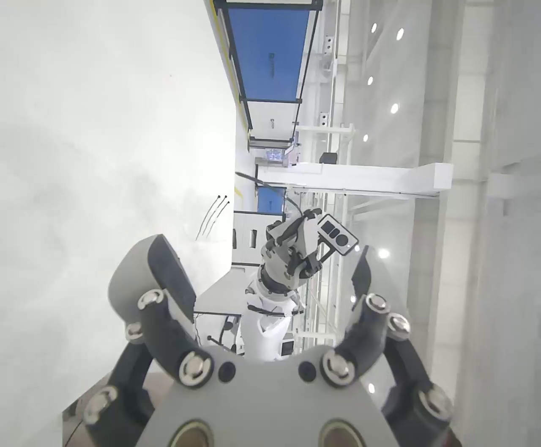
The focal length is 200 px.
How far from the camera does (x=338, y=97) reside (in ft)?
14.523

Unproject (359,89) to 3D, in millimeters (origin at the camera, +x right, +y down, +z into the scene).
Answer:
(2155, -3374, 4352)

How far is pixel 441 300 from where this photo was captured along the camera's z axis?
2.535 m

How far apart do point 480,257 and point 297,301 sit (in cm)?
344.8

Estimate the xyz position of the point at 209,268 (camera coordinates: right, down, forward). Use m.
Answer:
(-0.147, 0.086, 0.508)

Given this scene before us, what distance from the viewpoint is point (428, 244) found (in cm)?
293.4

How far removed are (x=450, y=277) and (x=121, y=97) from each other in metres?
3.557

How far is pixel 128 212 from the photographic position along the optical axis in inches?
8.26

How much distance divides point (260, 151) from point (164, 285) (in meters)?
4.536

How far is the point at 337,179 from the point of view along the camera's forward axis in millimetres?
3490

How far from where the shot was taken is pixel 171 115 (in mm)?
283

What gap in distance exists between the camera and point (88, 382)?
16.3 centimetres

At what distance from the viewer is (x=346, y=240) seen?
0.920ft

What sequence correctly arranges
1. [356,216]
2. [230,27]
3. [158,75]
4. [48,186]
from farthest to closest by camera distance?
[356,216], [230,27], [158,75], [48,186]

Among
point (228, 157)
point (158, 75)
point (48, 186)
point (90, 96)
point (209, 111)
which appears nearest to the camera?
point (48, 186)

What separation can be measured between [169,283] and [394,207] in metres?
4.333

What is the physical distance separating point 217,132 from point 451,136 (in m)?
3.473

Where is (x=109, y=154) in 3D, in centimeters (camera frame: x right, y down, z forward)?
(-14.8, -7.8, 18.0)

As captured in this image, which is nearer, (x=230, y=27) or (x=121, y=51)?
(x=121, y=51)

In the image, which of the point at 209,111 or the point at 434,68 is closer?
the point at 209,111

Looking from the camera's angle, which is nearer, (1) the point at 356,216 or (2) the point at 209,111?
(2) the point at 209,111

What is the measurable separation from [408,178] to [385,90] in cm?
204.7

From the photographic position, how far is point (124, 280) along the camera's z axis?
0.283ft
